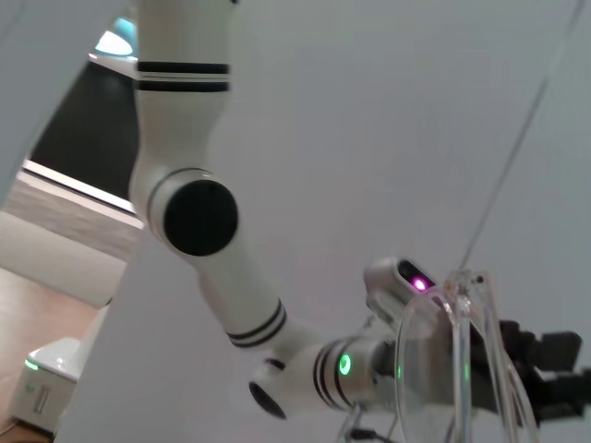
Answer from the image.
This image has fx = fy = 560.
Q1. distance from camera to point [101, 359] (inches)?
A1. 28.7

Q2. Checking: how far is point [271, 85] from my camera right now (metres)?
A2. 0.712

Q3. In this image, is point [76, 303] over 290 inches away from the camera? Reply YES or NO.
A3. NO

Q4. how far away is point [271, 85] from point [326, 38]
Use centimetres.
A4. 9.0

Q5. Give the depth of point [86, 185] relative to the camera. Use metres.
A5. 4.343

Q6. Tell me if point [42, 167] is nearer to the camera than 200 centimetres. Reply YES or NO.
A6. NO

